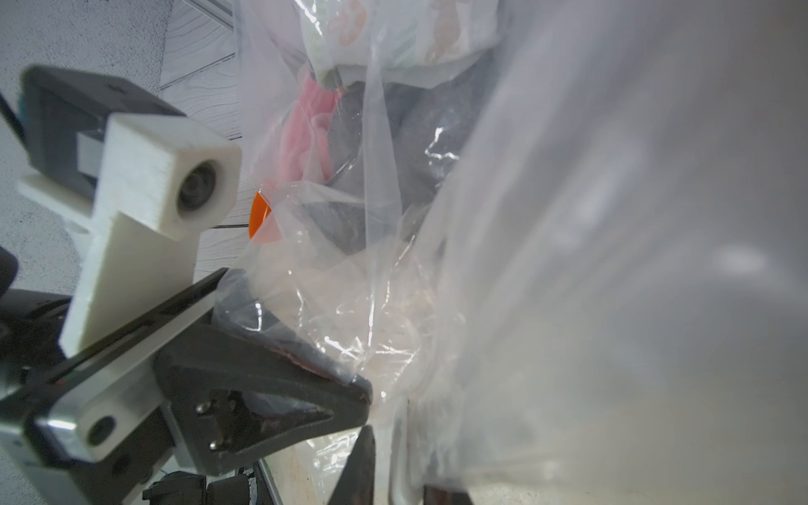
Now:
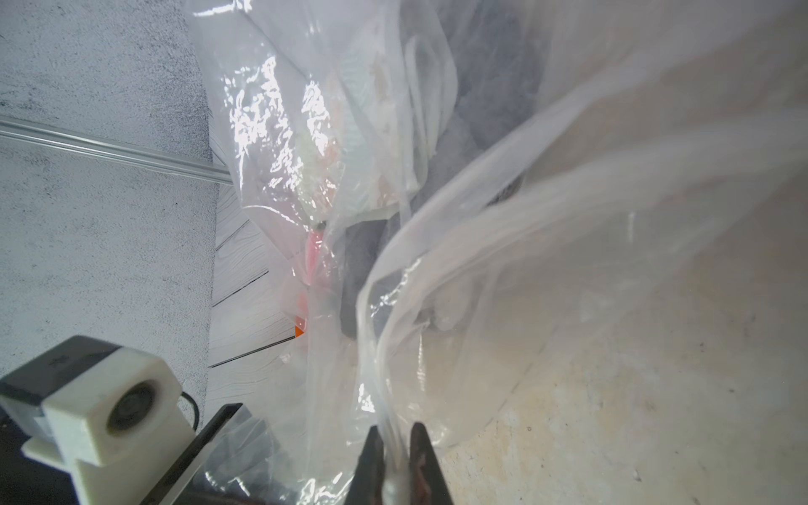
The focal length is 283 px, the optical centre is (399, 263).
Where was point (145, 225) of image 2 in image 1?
[56, 14]
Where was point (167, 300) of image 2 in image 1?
hidden
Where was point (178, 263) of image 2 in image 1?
hidden
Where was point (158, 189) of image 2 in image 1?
out of view
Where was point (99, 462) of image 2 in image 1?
moved
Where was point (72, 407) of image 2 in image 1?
moved
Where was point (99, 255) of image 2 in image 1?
out of view
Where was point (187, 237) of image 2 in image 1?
[120, 55]
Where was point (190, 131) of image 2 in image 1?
out of view
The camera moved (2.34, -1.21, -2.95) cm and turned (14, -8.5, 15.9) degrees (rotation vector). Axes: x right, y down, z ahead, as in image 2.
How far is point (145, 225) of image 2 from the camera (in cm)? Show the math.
Match in image 1: (56, 14)
Lens distortion: small, but non-square pixels can throw off triangulation
Estimated depth ≈ 61.8 cm
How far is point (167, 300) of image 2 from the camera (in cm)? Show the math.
Match in image 1: hidden, so can't triangulate
Estimated depth ≈ 62.8 cm
